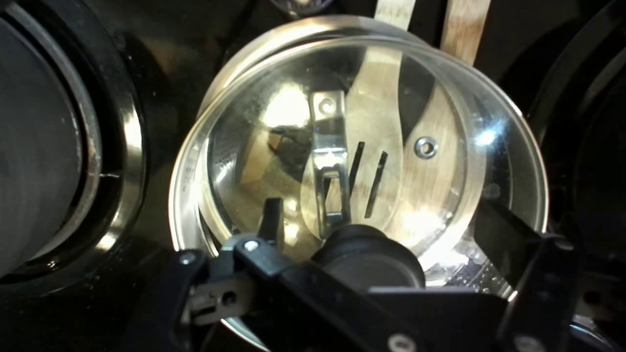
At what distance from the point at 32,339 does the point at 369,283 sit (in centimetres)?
27.7

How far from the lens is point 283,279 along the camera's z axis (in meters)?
0.092

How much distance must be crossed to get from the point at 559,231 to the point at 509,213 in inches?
5.12

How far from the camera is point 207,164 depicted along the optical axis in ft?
0.709

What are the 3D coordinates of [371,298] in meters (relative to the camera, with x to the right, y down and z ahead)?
(0.014, 0.031, 0.091)

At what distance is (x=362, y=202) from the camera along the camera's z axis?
224 mm

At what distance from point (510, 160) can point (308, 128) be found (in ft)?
0.384

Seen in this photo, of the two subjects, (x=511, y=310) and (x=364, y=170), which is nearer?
(x=511, y=310)

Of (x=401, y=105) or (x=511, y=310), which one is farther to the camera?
(x=401, y=105)

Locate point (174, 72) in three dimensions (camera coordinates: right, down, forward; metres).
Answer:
(-0.084, -0.062, 0.213)

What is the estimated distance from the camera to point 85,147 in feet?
0.699

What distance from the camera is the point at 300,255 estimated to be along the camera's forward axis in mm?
228

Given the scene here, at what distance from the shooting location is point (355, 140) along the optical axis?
21.5cm

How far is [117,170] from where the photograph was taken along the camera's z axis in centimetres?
22.6

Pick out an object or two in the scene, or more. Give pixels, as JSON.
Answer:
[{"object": "clear glass lid", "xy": [244, 161]}]

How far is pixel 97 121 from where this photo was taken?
0.211 m

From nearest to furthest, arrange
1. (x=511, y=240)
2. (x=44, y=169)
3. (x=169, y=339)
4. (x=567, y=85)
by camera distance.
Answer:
(x=169, y=339) → (x=511, y=240) → (x=44, y=169) → (x=567, y=85)

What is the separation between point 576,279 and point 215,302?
10.2 cm
